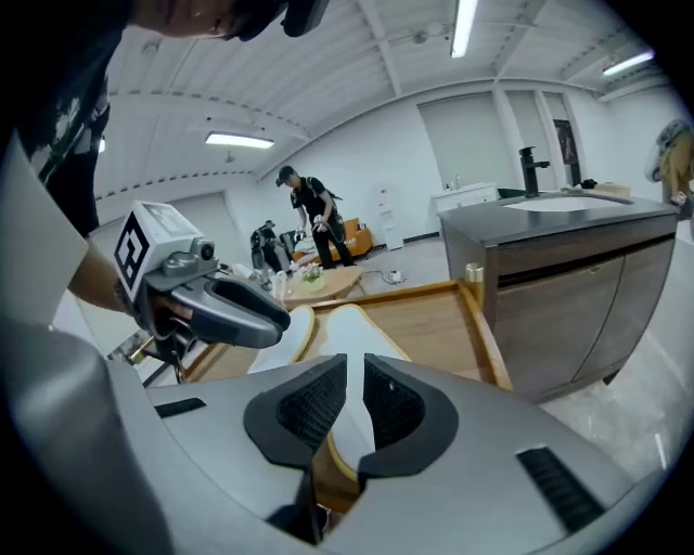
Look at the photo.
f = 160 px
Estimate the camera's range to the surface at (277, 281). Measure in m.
~1.25 m
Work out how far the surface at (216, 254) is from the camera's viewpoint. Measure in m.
~2.84 m
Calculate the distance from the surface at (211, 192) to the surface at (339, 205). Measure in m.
~2.87 m
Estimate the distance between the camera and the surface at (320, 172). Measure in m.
~3.05 m
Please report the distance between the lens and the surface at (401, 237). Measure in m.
~2.88 m
